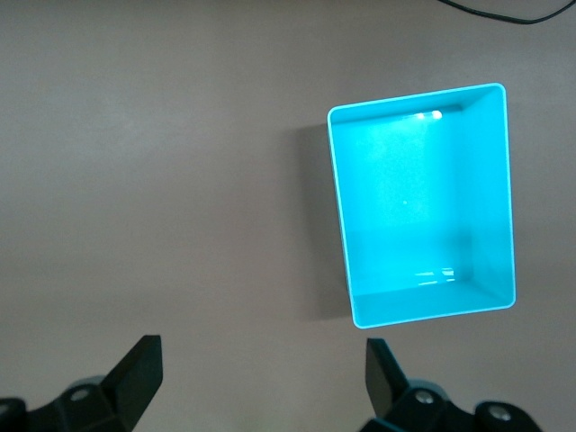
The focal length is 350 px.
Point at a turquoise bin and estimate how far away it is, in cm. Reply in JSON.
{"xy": [420, 162], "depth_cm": 57.6}
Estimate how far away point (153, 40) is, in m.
0.550
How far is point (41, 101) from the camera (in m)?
0.564
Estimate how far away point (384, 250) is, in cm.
59.8
